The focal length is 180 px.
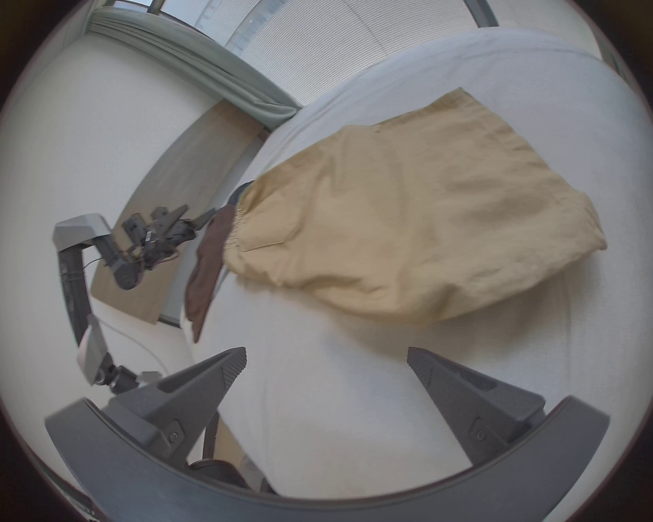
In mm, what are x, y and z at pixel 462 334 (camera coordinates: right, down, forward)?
(82, 43, 84)

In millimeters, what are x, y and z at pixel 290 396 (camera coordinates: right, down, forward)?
(-33, 129, 143)

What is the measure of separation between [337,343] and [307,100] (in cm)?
140.2

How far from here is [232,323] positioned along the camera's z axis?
0.282 m

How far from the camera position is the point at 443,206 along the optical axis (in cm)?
12.3

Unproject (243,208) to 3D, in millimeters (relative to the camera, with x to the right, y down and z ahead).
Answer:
(-179, -118, 357)

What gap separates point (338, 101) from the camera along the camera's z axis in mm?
477

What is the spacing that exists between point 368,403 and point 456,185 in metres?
0.183

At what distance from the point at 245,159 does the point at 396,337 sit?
1.308 m

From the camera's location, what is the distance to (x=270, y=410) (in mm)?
150

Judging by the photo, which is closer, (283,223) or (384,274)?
(384,274)

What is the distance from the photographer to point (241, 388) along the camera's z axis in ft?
0.636

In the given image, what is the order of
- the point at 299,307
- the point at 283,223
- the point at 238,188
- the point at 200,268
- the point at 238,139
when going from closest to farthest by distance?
the point at 299,307
the point at 283,223
the point at 200,268
the point at 238,188
the point at 238,139

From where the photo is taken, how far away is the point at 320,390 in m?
0.128

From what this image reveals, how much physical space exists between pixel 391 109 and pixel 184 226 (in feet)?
1.485

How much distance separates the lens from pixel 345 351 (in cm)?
13.1

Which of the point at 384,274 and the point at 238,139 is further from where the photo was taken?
the point at 238,139

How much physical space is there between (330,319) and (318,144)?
0.848 ft

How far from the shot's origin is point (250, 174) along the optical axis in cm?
74.1

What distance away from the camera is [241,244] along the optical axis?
11.39 inches

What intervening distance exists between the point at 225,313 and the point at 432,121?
0.461 m

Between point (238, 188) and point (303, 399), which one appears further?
point (238, 188)

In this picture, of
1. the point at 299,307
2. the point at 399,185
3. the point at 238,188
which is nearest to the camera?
the point at 399,185
